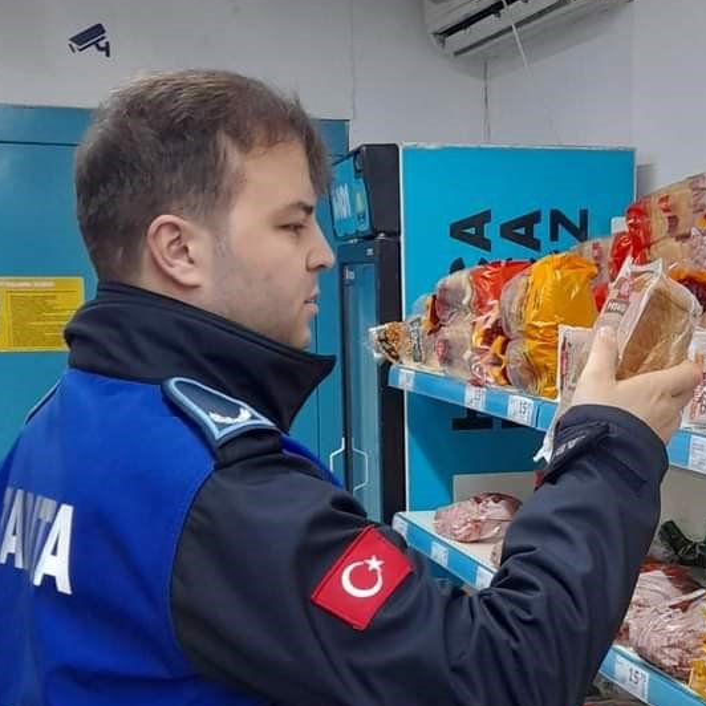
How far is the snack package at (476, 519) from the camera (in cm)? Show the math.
Edge pixels: (433, 516), (515, 514)
Actual size ~ 18.5 cm
Size in the image = sqrt((515 - 433)**2 + (516 - 514)**2) = 82 px
Focal length ~ 1290 px
Depth = focal length * actual size / size in the image = 1290 * 18.5 / 82 = 291.0 cm
